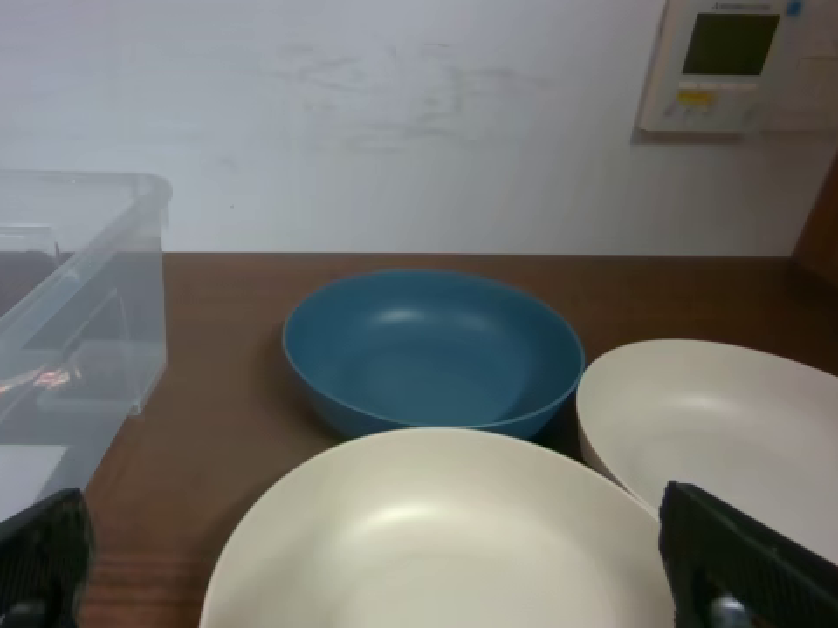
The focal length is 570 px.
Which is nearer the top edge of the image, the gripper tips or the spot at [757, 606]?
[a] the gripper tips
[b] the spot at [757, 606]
a
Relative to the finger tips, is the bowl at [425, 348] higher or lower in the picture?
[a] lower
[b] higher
b
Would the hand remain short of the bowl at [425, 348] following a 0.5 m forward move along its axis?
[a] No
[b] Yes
a
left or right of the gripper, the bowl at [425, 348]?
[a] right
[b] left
a
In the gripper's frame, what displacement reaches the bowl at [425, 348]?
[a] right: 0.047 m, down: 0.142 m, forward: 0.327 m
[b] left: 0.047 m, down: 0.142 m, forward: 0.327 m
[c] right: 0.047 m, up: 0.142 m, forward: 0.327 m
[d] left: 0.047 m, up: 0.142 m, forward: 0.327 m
a
